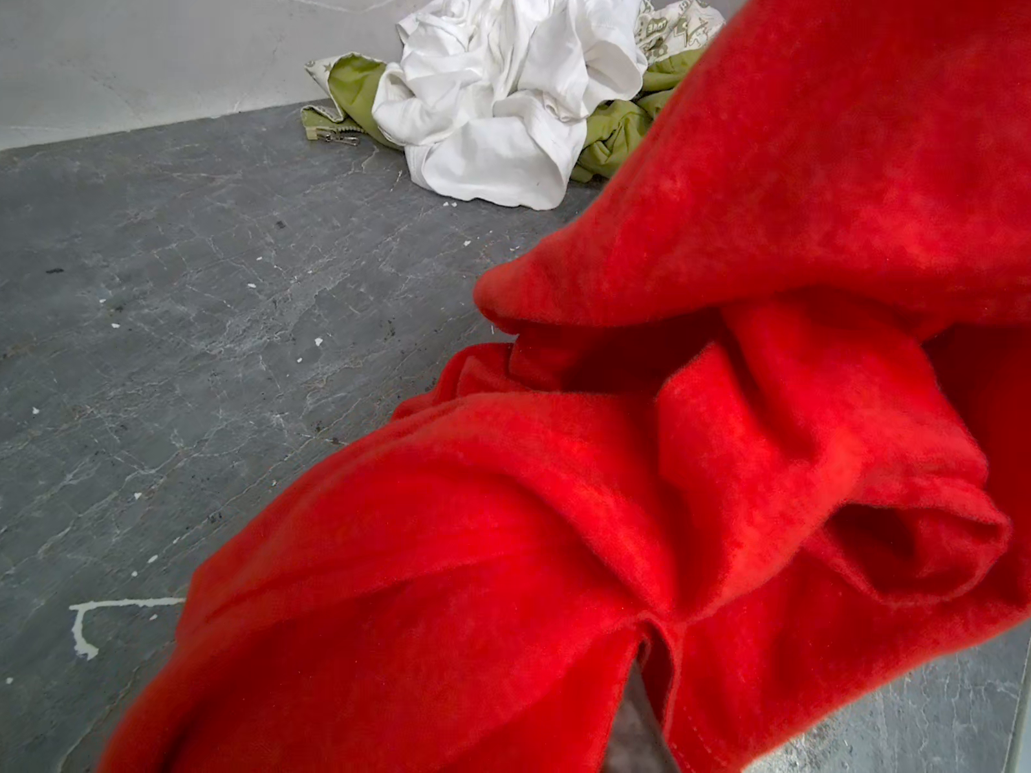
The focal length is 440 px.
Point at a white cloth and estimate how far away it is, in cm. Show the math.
Location: (493, 89)
Edges: (374, 103), (600, 103)
Apparent size = 600 - 374 = 226 px
Physical size ≈ 20.3 cm
Depth = focal length × physical size / apparent size = 440 × 20.3 / 226 = 39.5 cm
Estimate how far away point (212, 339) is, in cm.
27.7
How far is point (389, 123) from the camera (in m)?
0.39
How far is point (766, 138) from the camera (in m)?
0.07
